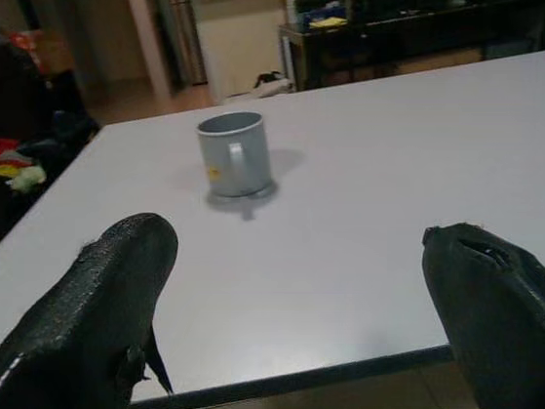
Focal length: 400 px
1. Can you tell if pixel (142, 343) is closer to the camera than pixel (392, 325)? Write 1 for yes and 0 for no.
1
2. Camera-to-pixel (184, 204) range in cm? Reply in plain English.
Pixel (184, 204) sits about 44.5 centimeters away.
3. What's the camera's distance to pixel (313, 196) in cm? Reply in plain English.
42.6 centimeters from the camera.
